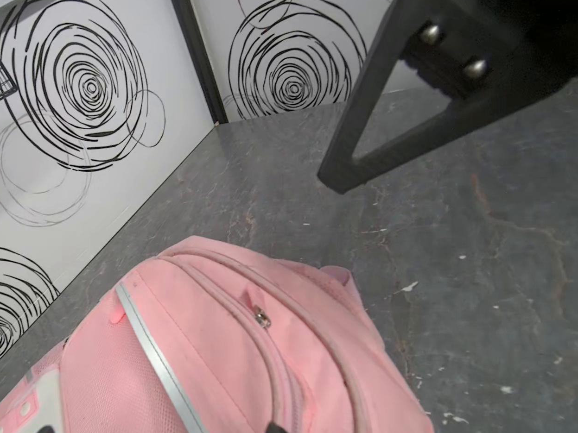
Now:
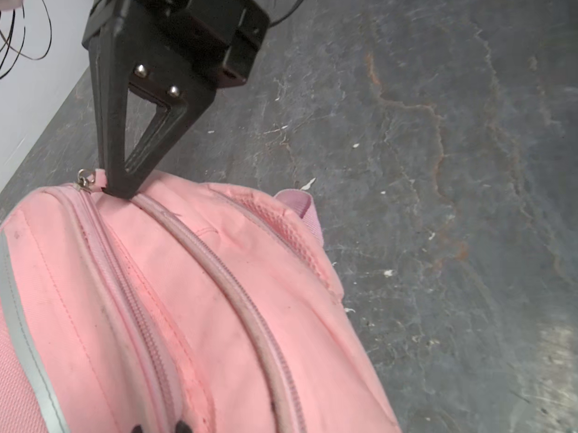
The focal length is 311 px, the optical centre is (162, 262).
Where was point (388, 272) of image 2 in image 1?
[506, 389]
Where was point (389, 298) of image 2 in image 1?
[509, 417]
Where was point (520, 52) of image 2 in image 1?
out of view
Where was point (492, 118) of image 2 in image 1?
out of view
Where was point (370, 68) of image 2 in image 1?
[475, 187]
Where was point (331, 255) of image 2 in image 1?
[438, 360]
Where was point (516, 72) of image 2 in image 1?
out of view
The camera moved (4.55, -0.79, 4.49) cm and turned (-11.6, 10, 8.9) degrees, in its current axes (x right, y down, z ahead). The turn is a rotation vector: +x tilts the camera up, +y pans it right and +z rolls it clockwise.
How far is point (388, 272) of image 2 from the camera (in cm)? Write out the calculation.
Same point in image 1: (506, 389)
Lens distortion: small, but non-square pixels can throw off triangulation
Depth ≈ 22.7 cm
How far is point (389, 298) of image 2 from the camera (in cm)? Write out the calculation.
Same point in image 1: (509, 417)
Lens distortion: small, but non-square pixels can throw off triangulation
Depth ≈ 21.9 cm
